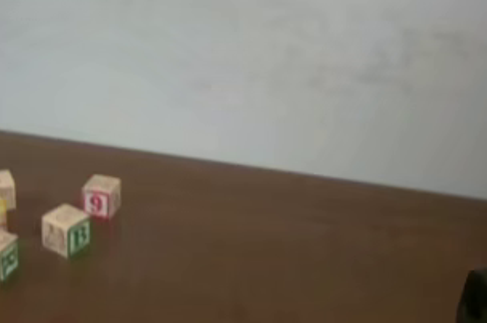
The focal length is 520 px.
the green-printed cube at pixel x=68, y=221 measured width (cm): 4.1
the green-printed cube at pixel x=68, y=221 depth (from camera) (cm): 44.5
